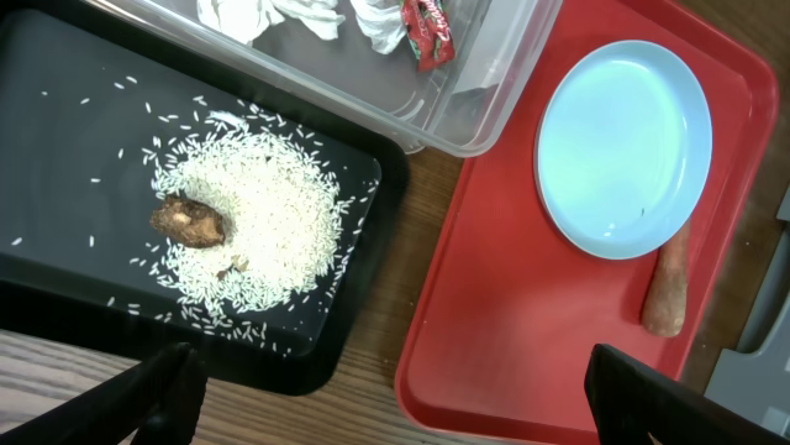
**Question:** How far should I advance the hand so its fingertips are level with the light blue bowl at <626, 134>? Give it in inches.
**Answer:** 11.3 inches

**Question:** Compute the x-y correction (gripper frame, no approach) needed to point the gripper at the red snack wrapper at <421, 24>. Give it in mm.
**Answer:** right by 17 millimeters, up by 74 millimeters

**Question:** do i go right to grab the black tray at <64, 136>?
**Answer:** no

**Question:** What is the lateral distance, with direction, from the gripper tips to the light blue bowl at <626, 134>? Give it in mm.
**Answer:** right by 207 millimeters

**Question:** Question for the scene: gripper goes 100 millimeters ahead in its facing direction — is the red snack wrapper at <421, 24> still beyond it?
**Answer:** yes

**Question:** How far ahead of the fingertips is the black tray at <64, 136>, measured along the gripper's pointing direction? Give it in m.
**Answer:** 0.175 meters

